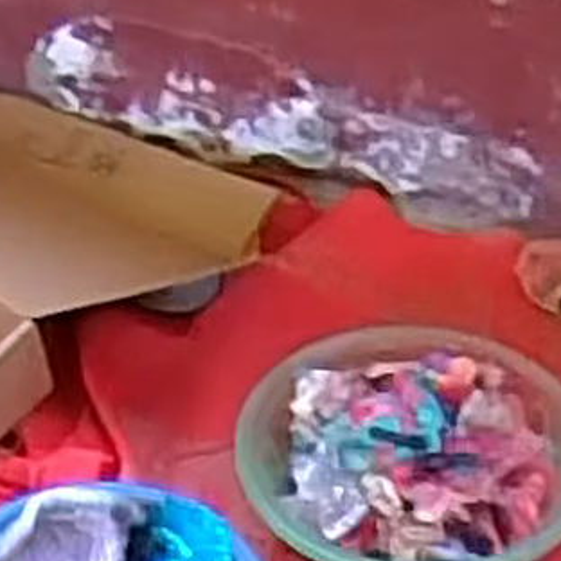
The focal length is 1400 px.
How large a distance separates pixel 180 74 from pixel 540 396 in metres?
0.489

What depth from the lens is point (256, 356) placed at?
1.174 meters

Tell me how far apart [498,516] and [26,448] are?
13.55 inches

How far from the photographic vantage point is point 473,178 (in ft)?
4.170

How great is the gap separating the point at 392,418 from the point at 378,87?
1.237ft

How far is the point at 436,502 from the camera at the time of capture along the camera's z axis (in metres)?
0.958

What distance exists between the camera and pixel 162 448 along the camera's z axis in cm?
106.5

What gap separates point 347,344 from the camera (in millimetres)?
1067

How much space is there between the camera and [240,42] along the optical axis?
1.282 meters

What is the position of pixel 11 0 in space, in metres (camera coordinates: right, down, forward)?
(-0.268, -0.280, 1.373)

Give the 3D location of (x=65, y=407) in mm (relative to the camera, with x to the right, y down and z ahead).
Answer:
(-164, 97, 1062)

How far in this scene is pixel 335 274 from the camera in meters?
1.193

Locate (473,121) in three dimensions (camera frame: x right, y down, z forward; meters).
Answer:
(0.167, -0.139, 1.238)

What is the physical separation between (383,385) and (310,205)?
30.5 cm

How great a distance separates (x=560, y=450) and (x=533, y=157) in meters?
0.318

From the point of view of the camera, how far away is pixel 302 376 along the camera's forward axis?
1044 millimetres

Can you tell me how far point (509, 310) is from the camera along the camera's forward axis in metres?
1.200
